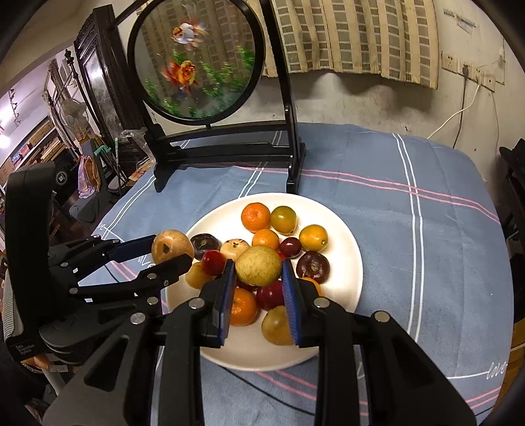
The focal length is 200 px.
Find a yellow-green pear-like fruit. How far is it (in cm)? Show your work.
Location: (257, 264)
Edge pixels: (236, 266), (281, 266)
Size in pixels = 281 - 236 = 45 px
Real size: about 2.7 cm
Depth = focal length * real size / size in pixels = 200 * 2.7 / 45 = 12.0 cm
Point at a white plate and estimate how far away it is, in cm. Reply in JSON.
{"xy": [341, 229], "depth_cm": 25.0}
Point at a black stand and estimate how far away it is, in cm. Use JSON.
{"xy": [230, 147], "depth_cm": 40.6}
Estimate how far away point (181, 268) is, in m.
0.159
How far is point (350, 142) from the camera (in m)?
0.397
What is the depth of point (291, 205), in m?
0.303
